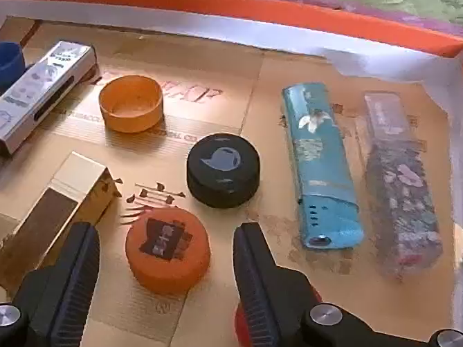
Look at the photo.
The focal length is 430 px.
[request] Drawing a vertical divider line midway between the teal lighter and the orange cap at (167, 240), which side of it is the orange cap at (167, 240) on, right or left?
[reply] left
[request] In a list sorted by increasing x-coordinate, would an object exactly at the image centre come after or before the teal lighter?
[reply] before
[request] If a banner gradually covered the image from the bottom up, which of the teal lighter or the orange cap at (167, 240) would be hidden first?
[reply] the orange cap
